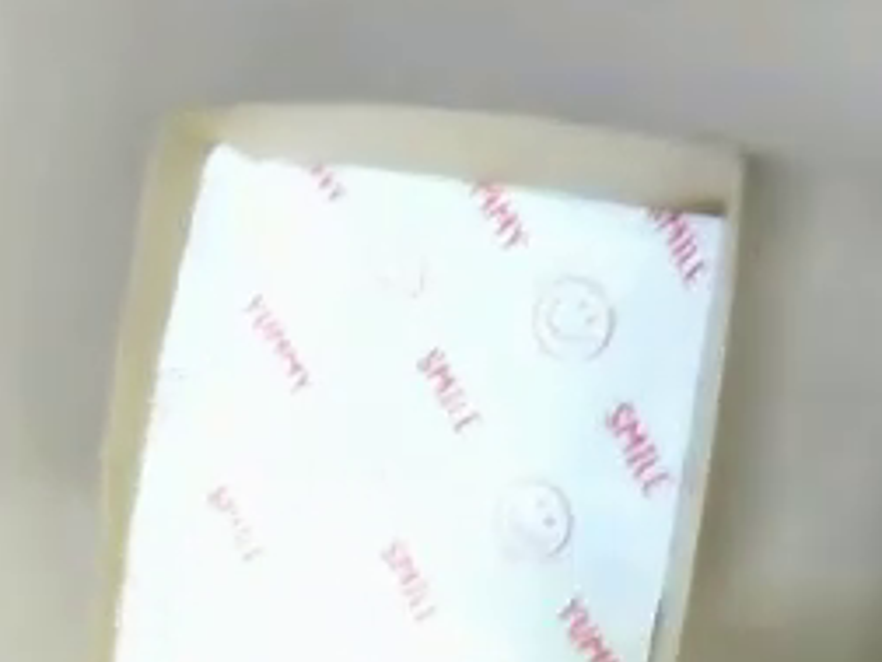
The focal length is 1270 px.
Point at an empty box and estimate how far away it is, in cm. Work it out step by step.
Location: (414, 464)
Endpoints: (108, 431), (700, 518)
Apparent size = sqrt((700 - 108)**2 + (518 - 431)**2) = 598 px
Physical size ~ 13.5 cm
Distance from the camera = focal length * physical size / apparent size = 1270 * 13.5 / 598 = 28.7 cm
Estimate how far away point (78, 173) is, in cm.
30.6
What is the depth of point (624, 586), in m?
0.270
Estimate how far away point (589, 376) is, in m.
0.269
